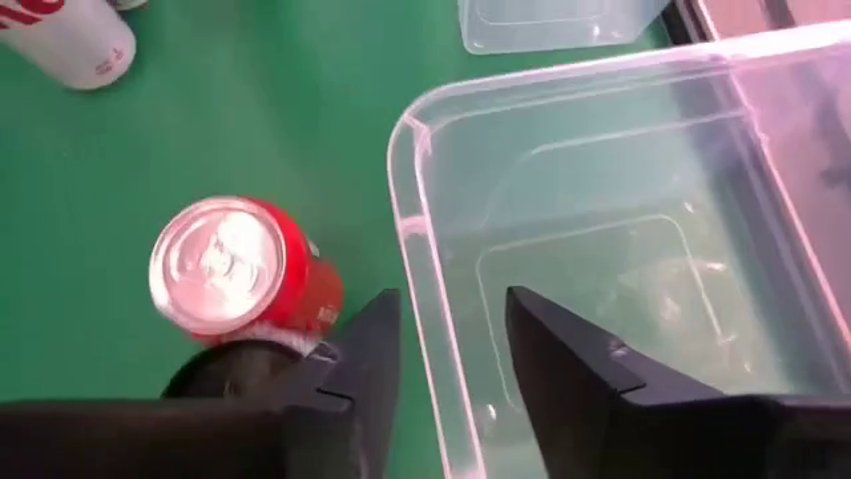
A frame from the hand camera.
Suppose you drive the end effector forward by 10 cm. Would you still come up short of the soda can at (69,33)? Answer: yes
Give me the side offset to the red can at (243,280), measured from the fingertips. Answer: Just about 8.3 cm to the left.
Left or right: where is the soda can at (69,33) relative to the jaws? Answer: My answer: left.
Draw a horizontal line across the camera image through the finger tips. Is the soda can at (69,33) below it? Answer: No.
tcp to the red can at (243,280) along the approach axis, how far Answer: 6.0 cm or so.
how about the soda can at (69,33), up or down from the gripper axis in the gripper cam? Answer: I'd say up.
